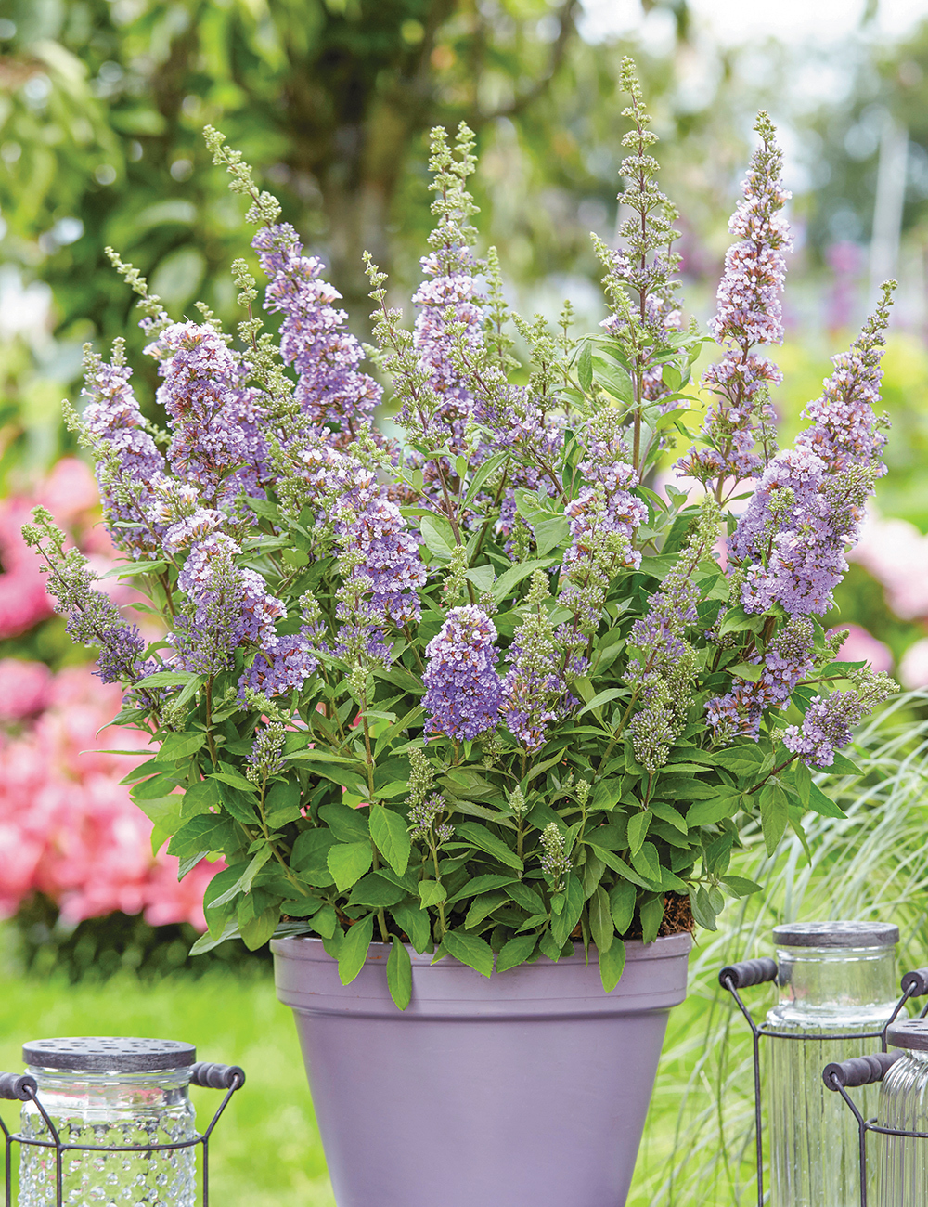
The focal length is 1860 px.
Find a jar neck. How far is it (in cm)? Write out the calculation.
Position in the image: (108, 1079)
Endpoints: (27, 1072), (189, 1081)
Apparent span = √((189 − 27)² + (1081 − 1072)²) = 162 px
Physical span ≈ 11.0 cm
Depth = focal length × physical span / apparent span = 1860 × 11.0 / 162 = 126.3 cm
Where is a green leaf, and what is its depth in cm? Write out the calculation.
Position in the image: (400, 974)
Endpoints: (394, 936), (402, 1009)
Apparent span = √((402 − 394)² + (1009 − 936)²) = 73 px
Physical span ≈ 5.0 cm
Depth = focal length × physical span / apparent span = 1860 × 5.0 / 73 = 127.4 cm
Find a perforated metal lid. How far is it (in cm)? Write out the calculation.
Position in the image: (109, 1054)
Endpoints: (23, 1053), (196, 1055)
Apparent span = √((196 − 23)² + (1055 − 1053)²) = 173 px
Physical span ≈ 11.5 cm
Depth = focal length × physical span / apparent span = 1860 × 11.5 / 173 = 123.6 cm
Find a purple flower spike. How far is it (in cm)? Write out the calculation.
Position in the image: (462, 676)
Endpoints: (457, 740), (469, 604)
Apparent span = √((469 − 457)² + (740 − 604)²) = 137 px
Physical span ≈ 8.5 cm
Depth = focal length × physical span / apparent span = 1860 × 8.5 / 137 = 115.4 cm
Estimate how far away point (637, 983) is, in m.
1.292
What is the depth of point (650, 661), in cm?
119.7
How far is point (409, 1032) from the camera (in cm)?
127.9
